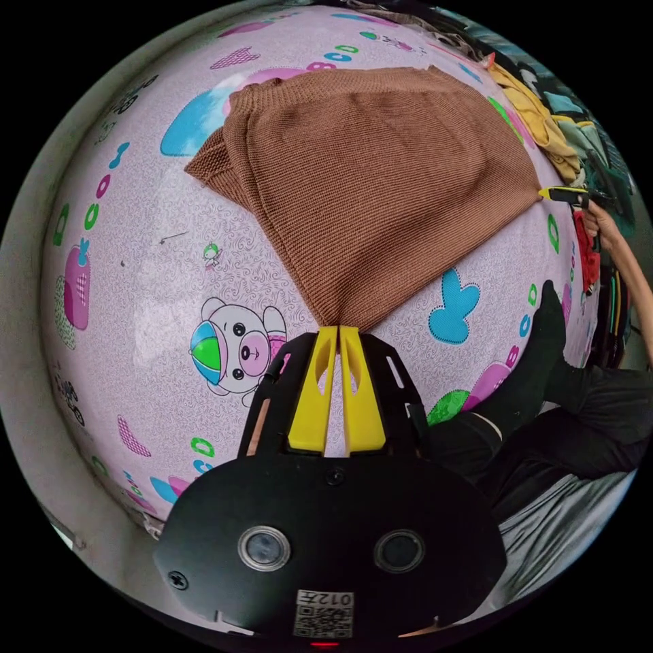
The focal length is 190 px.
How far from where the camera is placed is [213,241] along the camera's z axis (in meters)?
0.15

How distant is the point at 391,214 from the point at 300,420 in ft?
0.59

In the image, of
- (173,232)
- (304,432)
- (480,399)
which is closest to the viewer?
(304,432)

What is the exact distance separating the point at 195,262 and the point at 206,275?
0.02 metres

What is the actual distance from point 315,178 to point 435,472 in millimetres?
216

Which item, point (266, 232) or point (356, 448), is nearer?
point (356, 448)

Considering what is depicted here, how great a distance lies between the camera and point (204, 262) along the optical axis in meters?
0.15

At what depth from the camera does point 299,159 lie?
138mm

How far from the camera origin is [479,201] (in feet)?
0.54

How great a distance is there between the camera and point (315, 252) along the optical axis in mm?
159

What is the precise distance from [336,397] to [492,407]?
253 millimetres

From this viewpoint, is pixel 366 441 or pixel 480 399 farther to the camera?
pixel 480 399

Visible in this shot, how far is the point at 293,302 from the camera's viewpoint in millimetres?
174

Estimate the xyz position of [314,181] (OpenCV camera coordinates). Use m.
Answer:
(-0.013, -0.138, 0.145)

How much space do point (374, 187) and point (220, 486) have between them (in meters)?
0.23

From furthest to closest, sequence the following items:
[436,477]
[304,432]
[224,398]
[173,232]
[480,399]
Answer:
[480,399] → [224,398] → [173,232] → [304,432] → [436,477]

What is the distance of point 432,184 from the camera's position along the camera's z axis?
145 millimetres

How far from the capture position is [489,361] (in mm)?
225

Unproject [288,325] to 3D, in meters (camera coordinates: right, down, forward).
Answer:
(-0.037, -0.006, 0.178)

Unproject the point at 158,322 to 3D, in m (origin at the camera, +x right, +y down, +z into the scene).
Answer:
(-0.183, -0.011, 0.159)

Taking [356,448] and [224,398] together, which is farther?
[224,398]

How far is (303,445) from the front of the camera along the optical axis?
62 mm

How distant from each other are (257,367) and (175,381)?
0.357ft
